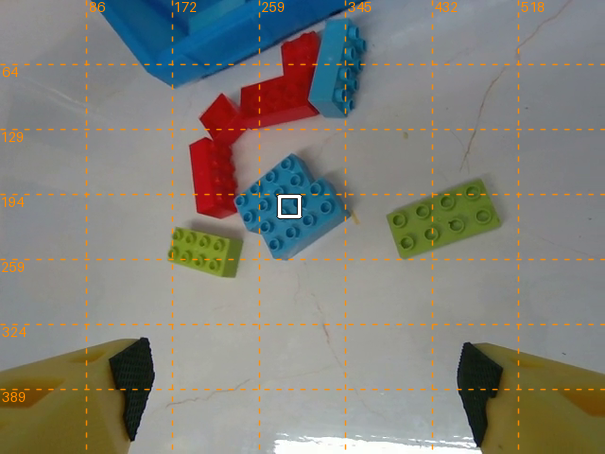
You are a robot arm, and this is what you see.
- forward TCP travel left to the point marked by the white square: 18.6cm
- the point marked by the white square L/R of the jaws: left
